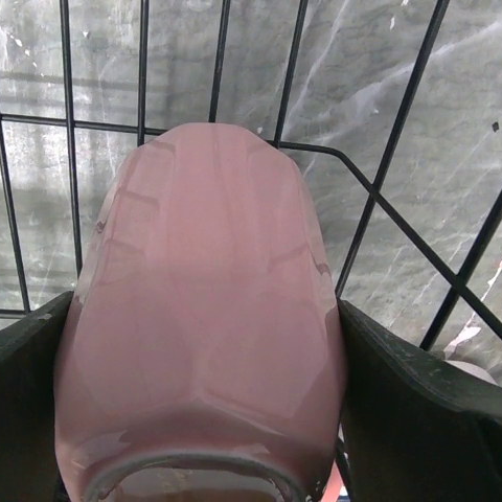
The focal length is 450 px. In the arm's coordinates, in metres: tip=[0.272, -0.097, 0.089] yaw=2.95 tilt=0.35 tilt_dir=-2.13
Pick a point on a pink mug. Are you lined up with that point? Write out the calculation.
Pink mug: pixel (201, 230)
Going straight down, the gripper lands at: (196, 201)
Offset right in the picture ≈ -0.003 m
Offset up in the picture ≈ 0.038 m, after correcting for the viewing angle (in raw pixels, the point is below the landing spot)
Picture right, in the arm's axes = (cos(yaw), sin(yaw)) = (cos(2.95), sin(2.95)) = (-0.982, 0.190)
Picture up, in the arm's axes = (-sin(yaw), cos(yaw)) = (-0.190, -0.982)
Move = offset right × picture right + offset up × picture up = -0.003 × (-0.982, 0.190) + 0.038 × (-0.190, -0.982) = (-0.004, -0.038) m
Target = tip + move = (0.272, -0.097) + (-0.004, -0.038) = (0.268, -0.135) m
Distance to move = √((-0.004)² + (-0.038)²) = 0.038 m
Lined up (within 0.02 m)? 0.038 ≥ 0.02, so no
